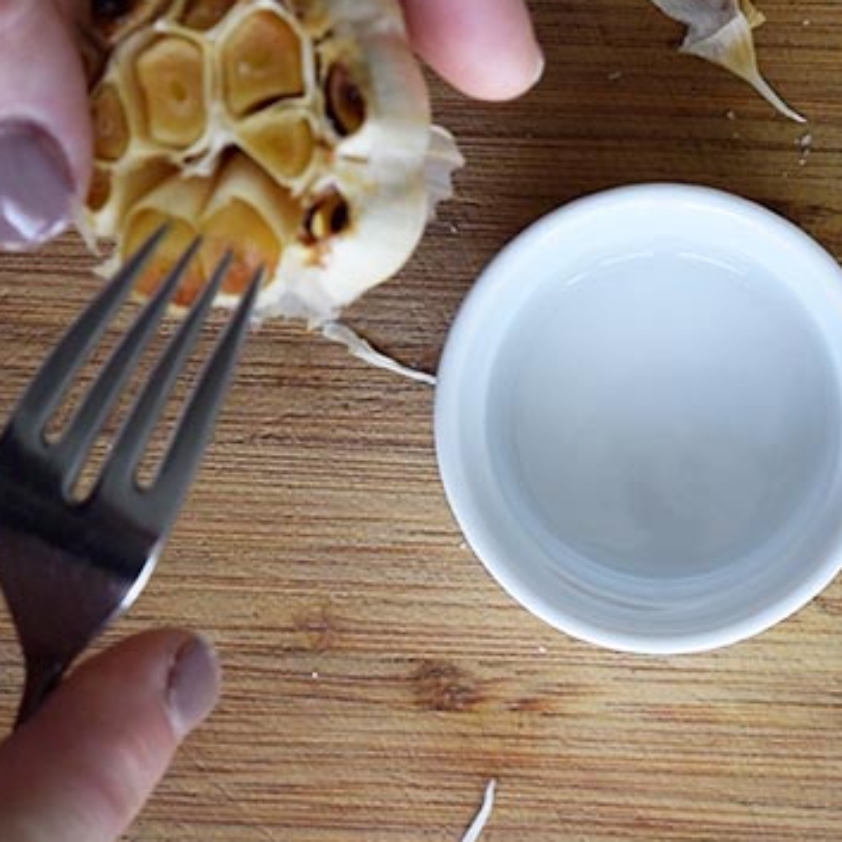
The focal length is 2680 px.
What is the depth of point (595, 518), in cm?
45.5
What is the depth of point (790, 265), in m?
0.448
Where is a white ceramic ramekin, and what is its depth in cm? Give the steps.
Location: (666, 418)
Opposite edges: (657, 184), (671, 652)
Apparent span = √((671 - 657)² + (652 - 184)²) = 468 px
Actual span ≈ 7.9 cm
Distance from the camera = focal length · actual span / apparent span = 2680 · 7.9 / 468 = 45.2 cm
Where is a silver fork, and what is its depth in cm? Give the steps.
Location: (120, 514)
Opposite edges: (20, 719), (196, 242)
Apparent span = √((196 - 20)² + (719 - 242)²) = 508 px
Actual span ≈ 7.2 cm
Distance from the camera = focal length · actual span / apparent span = 2680 · 7.2 / 508 = 38.0 cm
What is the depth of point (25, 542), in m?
0.376
